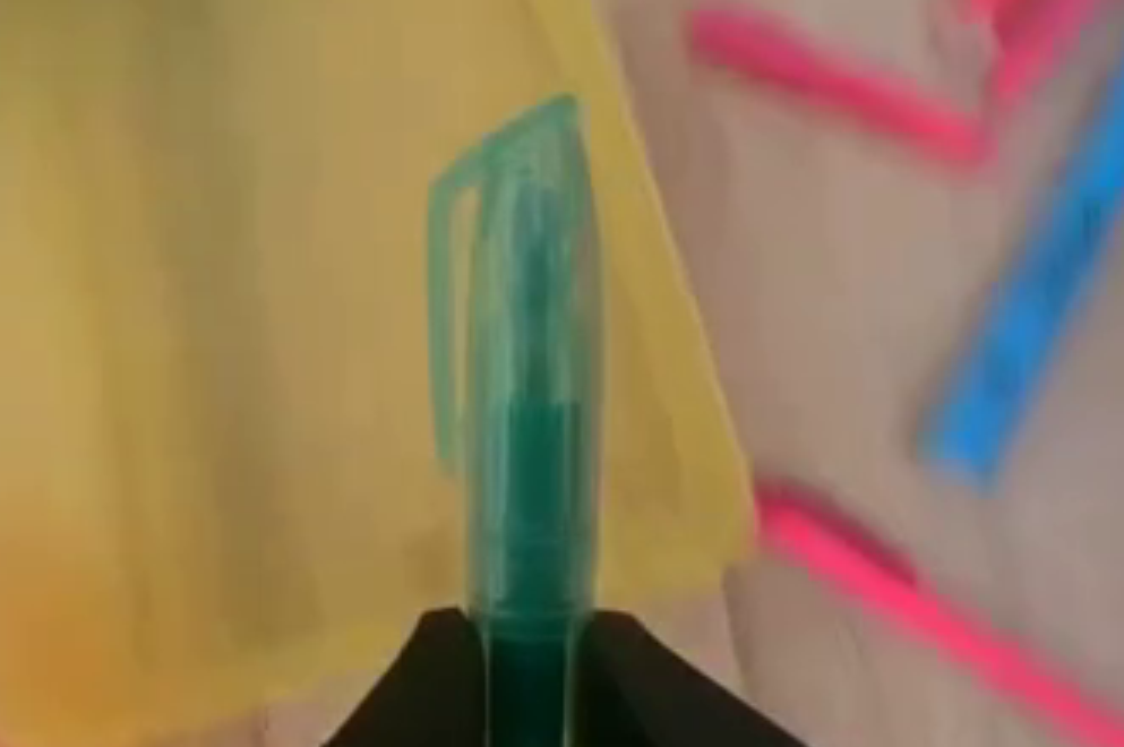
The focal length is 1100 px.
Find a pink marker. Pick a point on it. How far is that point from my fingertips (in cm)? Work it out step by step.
Where the fingertips would meet: pixel (538, 674), depth ≈ 11.0 cm
Pink marker: pixel (741, 35), depth ≈ 29.1 cm
Ahead = object depth - fingertip depth = 29.1 - 11.0 = 18.1 cm
Right of the fingertips ≈ 7.1 cm
Down from the fingertips ≈ -13.8 cm
Distance = √(ahead² + right² + down²) = √(18.1² + 7.1² + (-13.8)²) = 23.8 cm
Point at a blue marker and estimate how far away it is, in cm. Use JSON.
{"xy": [996, 375], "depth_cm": 26.8}
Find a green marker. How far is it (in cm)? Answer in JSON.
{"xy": [531, 443], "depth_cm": 9.6}
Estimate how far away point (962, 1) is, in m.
0.28
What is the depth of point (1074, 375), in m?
0.28
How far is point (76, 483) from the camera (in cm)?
32.7
